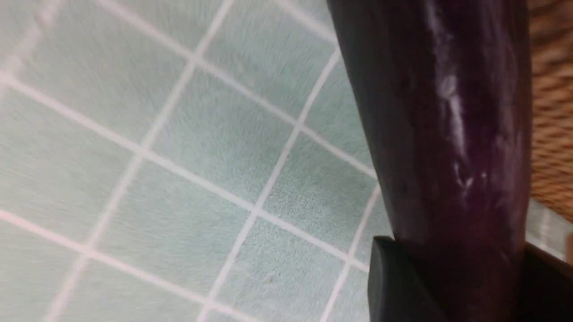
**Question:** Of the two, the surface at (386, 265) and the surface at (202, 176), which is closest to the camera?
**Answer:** Out of the surface at (386, 265) and the surface at (202, 176), closest to the camera is the surface at (386, 265).

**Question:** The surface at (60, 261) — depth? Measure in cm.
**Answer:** The depth at the surface at (60, 261) is 15.7 cm.

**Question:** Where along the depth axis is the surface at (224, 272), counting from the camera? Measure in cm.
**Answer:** Looking through the camera, the surface at (224, 272) is about 17.6 cm away.

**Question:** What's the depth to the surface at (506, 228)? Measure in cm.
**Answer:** In camera coordinates, the surface at (506, 228) has a depth of 9.0 cm.

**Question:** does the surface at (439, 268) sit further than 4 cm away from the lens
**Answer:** Yes.

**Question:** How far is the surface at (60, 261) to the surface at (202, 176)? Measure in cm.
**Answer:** Taking depth into account, the surface at (60, 261) and the surface at (202, 176) are 6.3 cm apart.

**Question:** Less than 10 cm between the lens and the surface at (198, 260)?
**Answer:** No.

